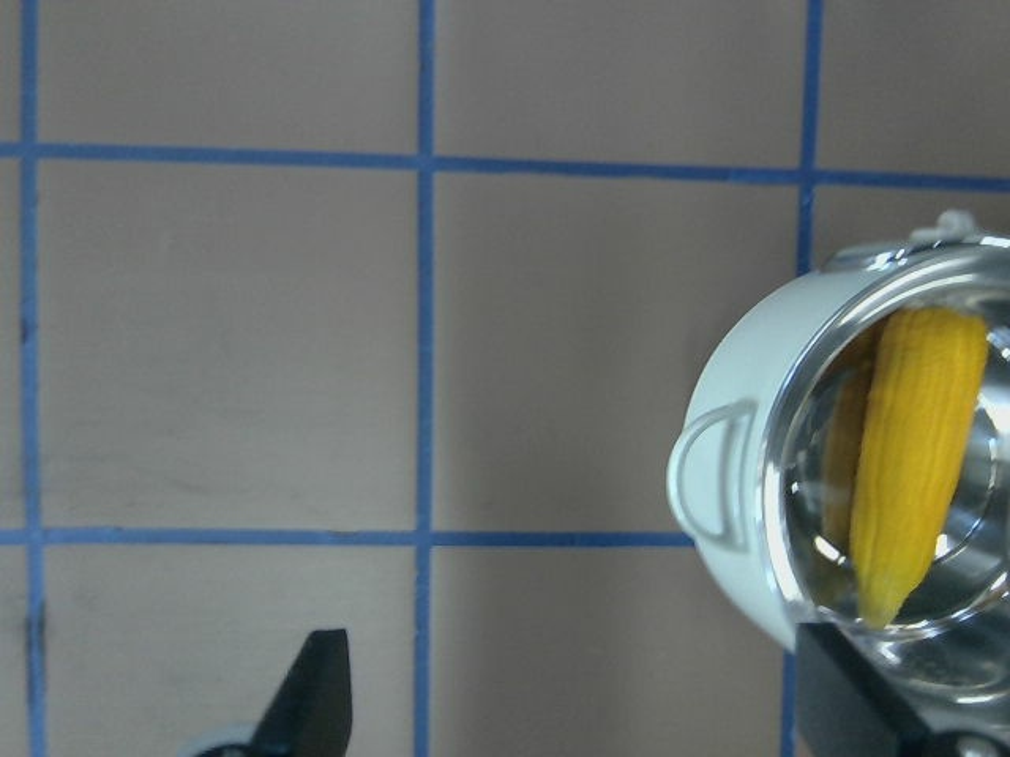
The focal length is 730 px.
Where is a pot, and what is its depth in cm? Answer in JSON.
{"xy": [745, 488], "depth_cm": 34.0}
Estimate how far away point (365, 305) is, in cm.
45.4
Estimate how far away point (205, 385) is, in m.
0.451
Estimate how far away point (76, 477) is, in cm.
44.8
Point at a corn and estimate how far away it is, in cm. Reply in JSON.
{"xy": [931, 350], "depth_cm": 38.2}
